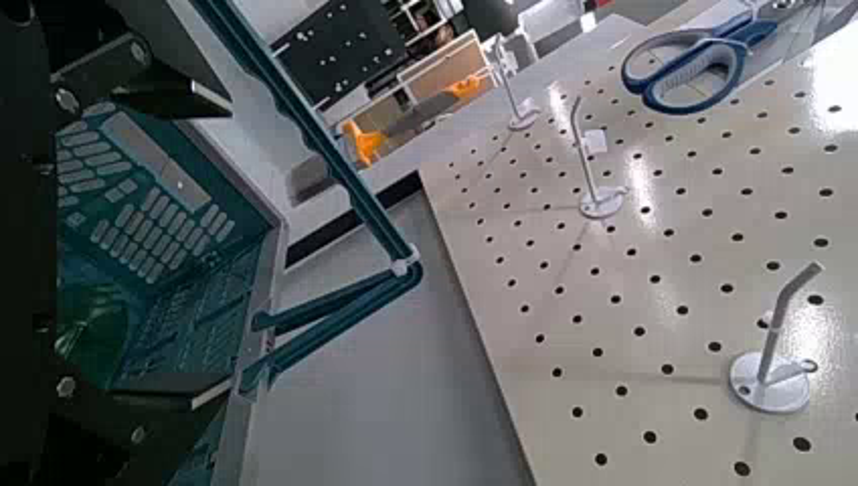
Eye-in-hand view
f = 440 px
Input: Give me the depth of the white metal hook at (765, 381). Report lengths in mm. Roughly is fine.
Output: 222 mm
